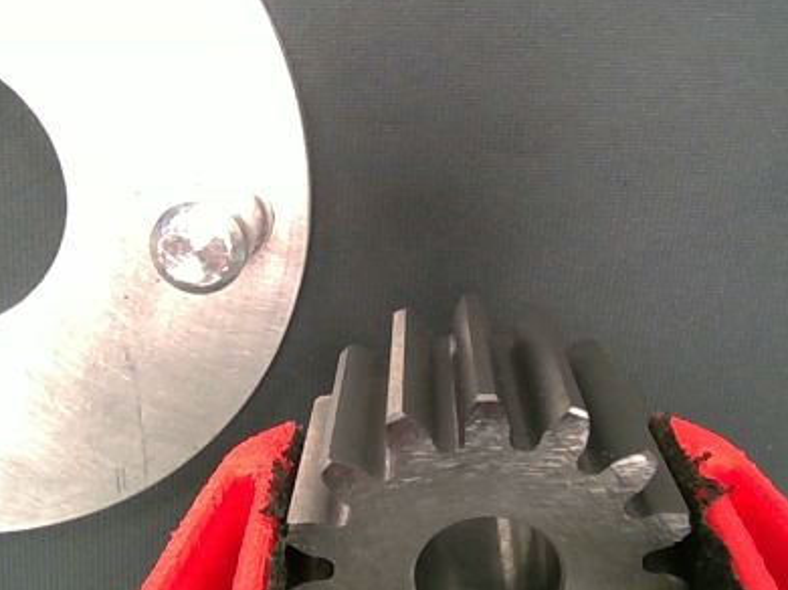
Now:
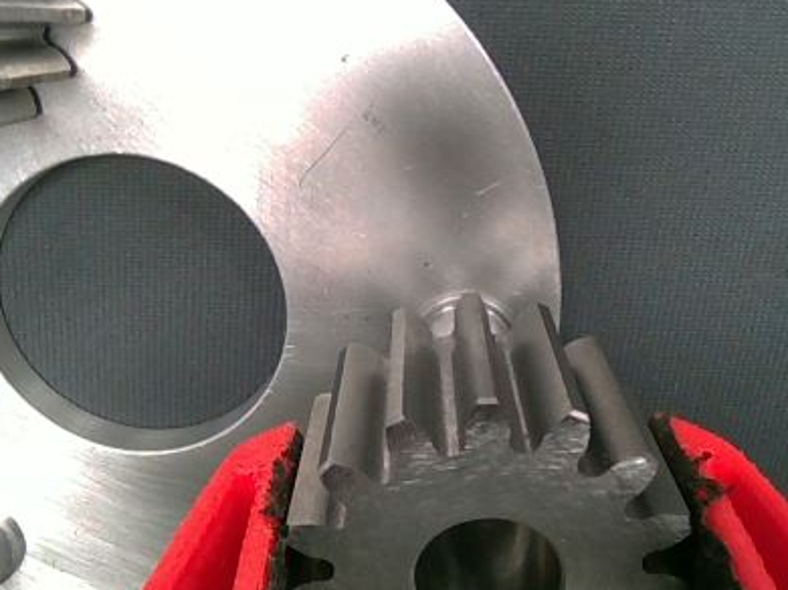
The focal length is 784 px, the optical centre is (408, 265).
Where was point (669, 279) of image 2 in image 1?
[421, 162]
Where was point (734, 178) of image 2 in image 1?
[470, 68]
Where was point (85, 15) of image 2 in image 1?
out of view
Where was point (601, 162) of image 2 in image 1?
[349, 54]
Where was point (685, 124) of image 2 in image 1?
[422, 19]
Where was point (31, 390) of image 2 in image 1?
out of view
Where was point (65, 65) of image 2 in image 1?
out of view
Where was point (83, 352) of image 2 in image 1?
out of view
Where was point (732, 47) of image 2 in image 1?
out of view
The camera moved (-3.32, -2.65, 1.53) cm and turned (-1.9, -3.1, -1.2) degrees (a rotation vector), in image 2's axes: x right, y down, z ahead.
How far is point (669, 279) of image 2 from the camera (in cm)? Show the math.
Match in image 1: (421, 162)
Lens distortion: small
Corrected for the turn = (421, 162) rotated by (1.9, 3.1, 1.2) degrees = (466, 136)
Shift in x = 466 - 669 = -203 px
Pixels from centre = 466 - 408 = 58 px
Depth = (focal length * move right - pixels from centre * move ahead) / shift = (784 * (-3.32) - 58 * 1.53) / (-203) = (-2602.88 - 88.74) / (-203) = -2691.62 / (-203) = 13.3 cm
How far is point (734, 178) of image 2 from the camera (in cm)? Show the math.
Match in image 1: (470, 68)
Lens distortion: small
Corrected for the turn = (470, 68) rotated by (1.9, 3.1, 1.2) degrees = (518, 41)
Shift in x = 518 - 734 = -216 px
Pixels from centre = 518 - 408 = 110 px
Depth = (focal length * move right - pixels from centre * move ahead) / shift = (784 * (-3.32) - 110 * 1.53) / (-216) = (-2602.88 - 168.3) / (-216) = -2771.18 / (-216) = 12.8 cm
